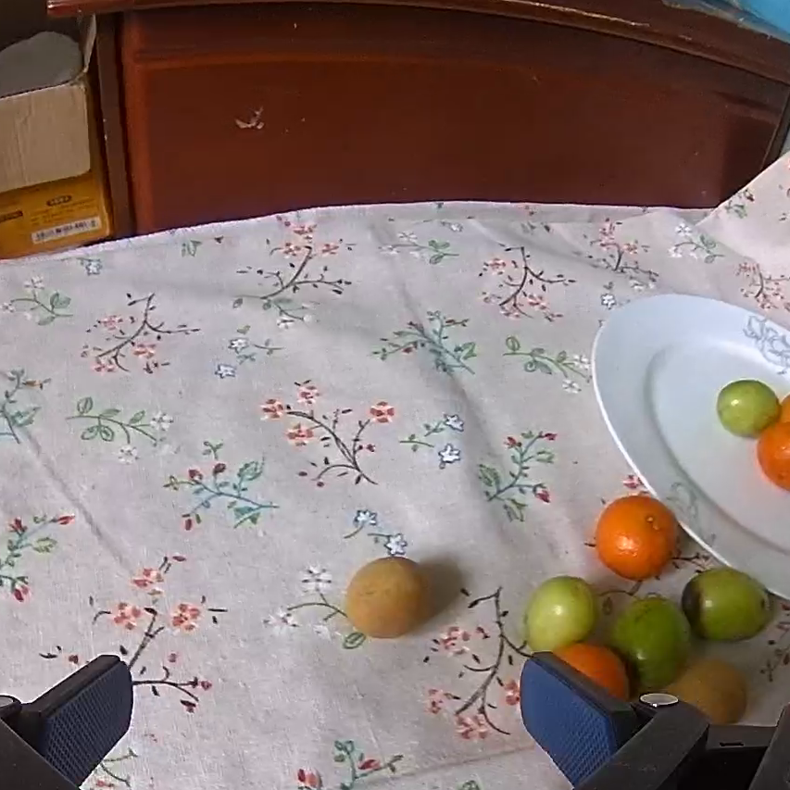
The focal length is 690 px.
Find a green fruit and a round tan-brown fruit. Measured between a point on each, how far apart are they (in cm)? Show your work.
Green fruit: pixel (725, 603), depth ≈ 22.1 cm
Round tan-brown fruit: pixel (385, 603), depth ≈ 21.6 cm
Difference in the image plane ≈ 12.7 cm
Depth difference = 22.1 − 21.6 = 0.5 cm
Distance = √(difference in the image plane² + depth difference²) = √(12.7² + 0.5²) = 12.7 cm
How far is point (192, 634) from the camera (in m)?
0.225
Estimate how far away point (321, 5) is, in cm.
27.0
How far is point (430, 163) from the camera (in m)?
0.362
